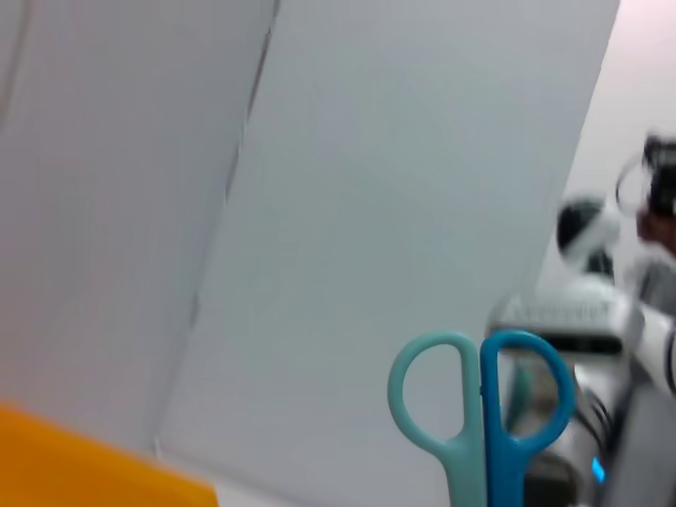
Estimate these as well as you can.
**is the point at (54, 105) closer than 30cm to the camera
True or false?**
false

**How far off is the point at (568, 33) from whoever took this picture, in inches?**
approximately 29.2in

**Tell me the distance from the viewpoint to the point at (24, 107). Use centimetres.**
approximately 44.5cm

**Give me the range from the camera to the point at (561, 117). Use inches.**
approximately 29.2in

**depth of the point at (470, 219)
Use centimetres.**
approximately 76.2cm

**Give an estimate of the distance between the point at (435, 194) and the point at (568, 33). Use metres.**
approximately 0.234m

